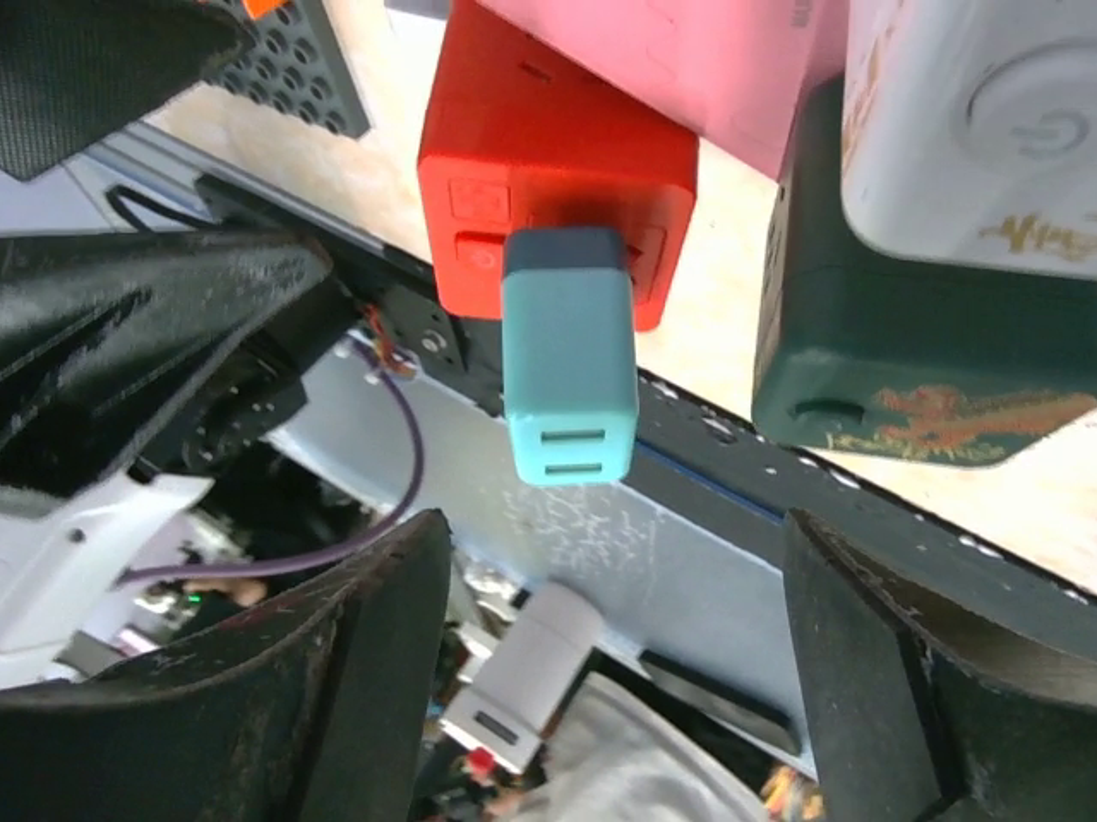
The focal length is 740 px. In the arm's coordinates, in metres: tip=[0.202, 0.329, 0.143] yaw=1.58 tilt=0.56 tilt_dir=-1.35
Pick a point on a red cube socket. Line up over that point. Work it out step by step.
Red cube socket: at (549, 154)
Spot straight below the gripper: (863, 165)
Gap right in the image ≈ -0.045 m
Gap up in the image ≈ 0.040 m
Image right, in the arm's axes = (cos(yaw), sin(yaw)) = (cos(1.58), sin(1.58)) = (-0.009, 1.000)
Image up, in the arm's axes = (-sin(yaw), cos(yaw)) = (-1.000, -0.009)
Move = gap right · image right + gap up · image up = -0.045 · (-0.009, 1.000) + 0.040 · (-1.000, -0.009) = (-0.040, -0.045) m
Target = tip + move = (0.202, 0.329) + (-0.040, -0.045) = (0.162, 0.284) m
Length of the move = √((-0.040)² + (-0.045)²) = 0.060 m
Lined up to begin with (within 0.02 m)? 0.060 ≥ 0.02, so no
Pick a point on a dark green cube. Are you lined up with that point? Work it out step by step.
Dark green cube: at (933, 360)
Spot straight below the gripper: (863, 165)
Gap right in the image ≈ 0.039 m
Gap up in the image ≈ 0.046 m (as if seen from straight overhead; perspective puts the point's pixel below the landing spot)
Image right, in the arm's axes = (cos(yaw), sin(yaw)) = (cos(1.58), sin(1.58)) = (-0.009, 1.000)
Image up, in the arm's axes = (-sin(yaw), cos(yaw)) = (-1.000, -0.009)
Move = gap right · image right + gap up · image up = 0.039 · (-0.009, 1.000) + 0.046 · (-1.000, -0.009) = (-0.046, 0.039) m
Target = tip + move = (0.202, 0.329) + (-0.046, 0.039) = (0.156, 0.368) m
Length of the move = √((-0.046)² + 0.039²) = 0.060 m
Lined up (within 0.02 m)? 0.060 ≥ 0.02, so no
